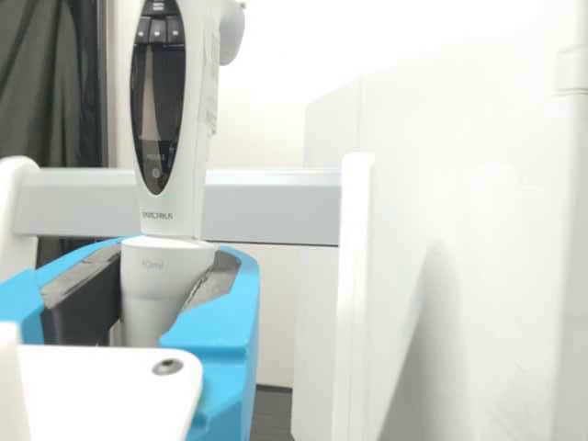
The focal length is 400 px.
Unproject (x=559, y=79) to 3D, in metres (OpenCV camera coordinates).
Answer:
(0.129, -0.070, 0.201)

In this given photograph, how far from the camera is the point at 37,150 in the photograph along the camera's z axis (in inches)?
42.19

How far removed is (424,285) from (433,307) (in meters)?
0.02

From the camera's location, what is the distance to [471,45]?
252 millimetres

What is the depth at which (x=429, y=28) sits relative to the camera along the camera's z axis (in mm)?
288

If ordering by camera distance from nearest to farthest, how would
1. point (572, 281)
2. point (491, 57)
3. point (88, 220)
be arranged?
point (572, 281), point (491, 57), point (88, 220)

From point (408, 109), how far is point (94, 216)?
9.82 inches

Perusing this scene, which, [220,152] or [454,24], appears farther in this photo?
[220,152]

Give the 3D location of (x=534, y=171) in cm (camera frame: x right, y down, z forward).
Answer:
(12.5, -2.6, 21.3)

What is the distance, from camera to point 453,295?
0.27 m

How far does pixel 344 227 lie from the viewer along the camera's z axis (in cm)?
25.0

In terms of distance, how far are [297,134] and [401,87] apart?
73.5 cm

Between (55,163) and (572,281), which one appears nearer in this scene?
(572,281)

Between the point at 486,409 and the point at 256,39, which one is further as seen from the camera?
the point at 256,39

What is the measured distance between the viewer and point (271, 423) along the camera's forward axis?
25.09 inches

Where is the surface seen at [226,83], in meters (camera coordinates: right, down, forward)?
(-0.189, -0.365, 1.068)

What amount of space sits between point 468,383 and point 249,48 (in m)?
0.99

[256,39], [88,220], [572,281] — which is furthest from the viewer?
[256,39]

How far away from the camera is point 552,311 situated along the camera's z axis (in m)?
0.20

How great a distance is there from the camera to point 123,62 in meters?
1.15

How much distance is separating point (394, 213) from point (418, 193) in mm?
34

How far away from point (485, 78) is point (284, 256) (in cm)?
88.4

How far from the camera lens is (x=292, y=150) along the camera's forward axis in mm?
1045
